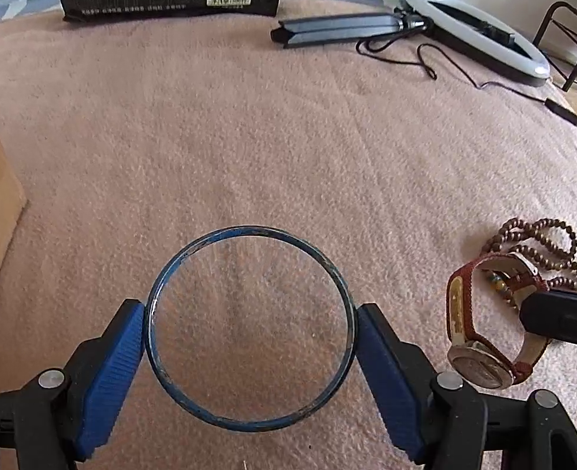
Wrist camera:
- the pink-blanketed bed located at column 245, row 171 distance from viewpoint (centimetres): 21.3
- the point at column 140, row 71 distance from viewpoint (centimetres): 25.3
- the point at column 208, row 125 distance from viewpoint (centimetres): 22.9
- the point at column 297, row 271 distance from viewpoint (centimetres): 18.3
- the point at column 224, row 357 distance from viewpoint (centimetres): 15.3
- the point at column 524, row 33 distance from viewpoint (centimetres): 156.5
